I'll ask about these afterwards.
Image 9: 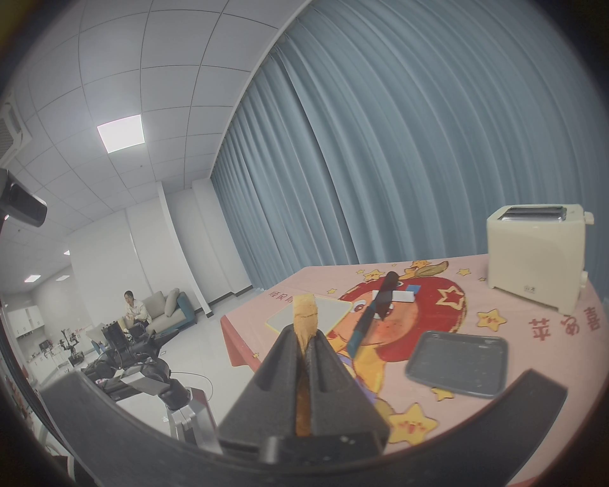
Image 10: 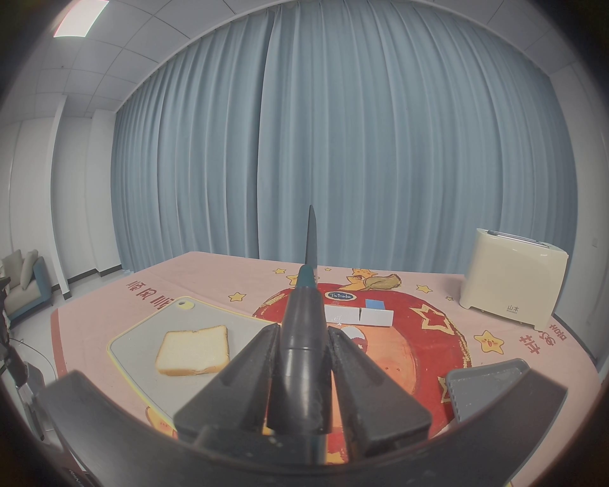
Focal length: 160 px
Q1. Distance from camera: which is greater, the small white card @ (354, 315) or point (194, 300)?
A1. point (194, 300)

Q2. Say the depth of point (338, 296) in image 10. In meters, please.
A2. 0.34

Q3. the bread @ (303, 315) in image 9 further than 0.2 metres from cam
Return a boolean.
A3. False

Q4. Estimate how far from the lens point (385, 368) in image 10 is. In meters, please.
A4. 0.16

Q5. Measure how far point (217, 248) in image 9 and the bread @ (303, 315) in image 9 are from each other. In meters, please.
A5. 3.89

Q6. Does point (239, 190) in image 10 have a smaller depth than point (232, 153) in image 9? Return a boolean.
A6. True

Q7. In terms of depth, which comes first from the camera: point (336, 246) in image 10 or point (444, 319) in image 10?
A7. point (444, 319) in image 10

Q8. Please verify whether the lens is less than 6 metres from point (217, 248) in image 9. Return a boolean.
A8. True

